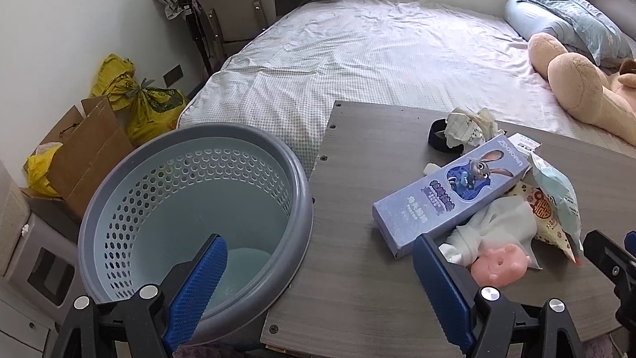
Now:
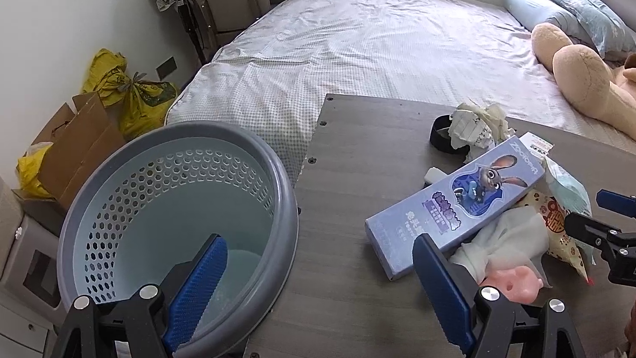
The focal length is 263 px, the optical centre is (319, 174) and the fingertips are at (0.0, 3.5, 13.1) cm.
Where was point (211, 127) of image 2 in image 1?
[231, 127]
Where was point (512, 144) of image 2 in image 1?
[499, 141]
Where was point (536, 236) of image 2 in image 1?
[524, 221]
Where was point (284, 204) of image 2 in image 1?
[301, 194]
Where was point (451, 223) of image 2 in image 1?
[447, 206]
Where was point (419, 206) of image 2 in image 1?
[419, 192]
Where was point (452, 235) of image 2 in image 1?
[447, 216]
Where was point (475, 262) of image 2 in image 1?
[469, 243]
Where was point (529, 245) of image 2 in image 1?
[517, 229]
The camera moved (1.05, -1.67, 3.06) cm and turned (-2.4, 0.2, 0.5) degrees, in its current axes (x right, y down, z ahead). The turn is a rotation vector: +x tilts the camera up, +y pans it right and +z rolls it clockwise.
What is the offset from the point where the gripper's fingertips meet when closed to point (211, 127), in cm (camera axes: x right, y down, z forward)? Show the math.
Match in image 1: (231, 127)
Lens distortion: too large to triangulate
Estimated depth ≈ 27.3 cm
Right of the camera ≈ -12.1 cm
Down from the camera ≈ -5.3 cm
From the fingertips = (right, down, depth) - fingertips = (-12.1, -5.3, 27.3) - (0.0, 3.5, 13.1) = (-12.1, -8.8, 14.2) cm
Is that point where the fingertips would close? no
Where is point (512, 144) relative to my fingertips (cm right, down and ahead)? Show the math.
Match in image 1: (499, 141)
Lens distortion: too large to triangulate
Estimated depth ≈ 17.2 cm
Right of the camera ≈ 15.8 cm
Down from the camera ≈ -2.5 cm
From the fingertips = (right, down, depth) - fingertips = (15.8, -2.5, 17.2) - (0.0, 3.5, 13.1) = (15.8, -6.0, 4.1) cm
Is that point where the fingertips would close? no
